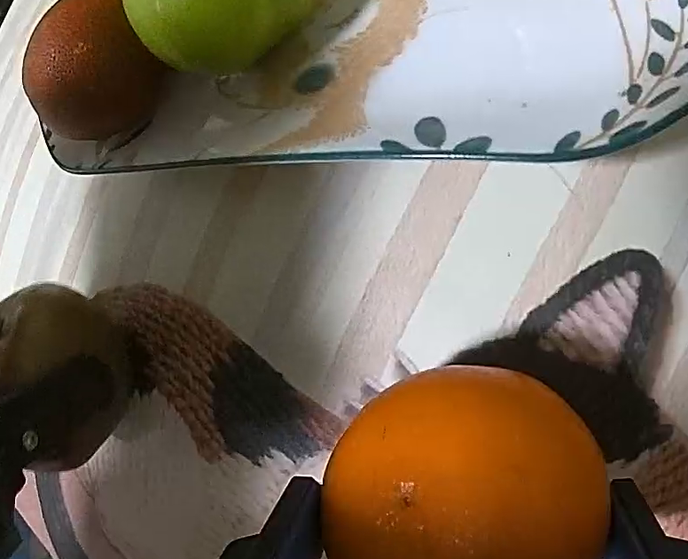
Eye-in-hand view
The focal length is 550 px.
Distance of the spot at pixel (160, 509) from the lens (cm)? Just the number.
18.6
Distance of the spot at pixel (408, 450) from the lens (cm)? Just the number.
9.2
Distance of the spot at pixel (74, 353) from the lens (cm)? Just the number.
15.2
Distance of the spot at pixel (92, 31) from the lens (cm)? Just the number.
14.7
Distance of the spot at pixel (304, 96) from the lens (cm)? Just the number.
15.8
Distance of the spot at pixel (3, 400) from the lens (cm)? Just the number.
12.5
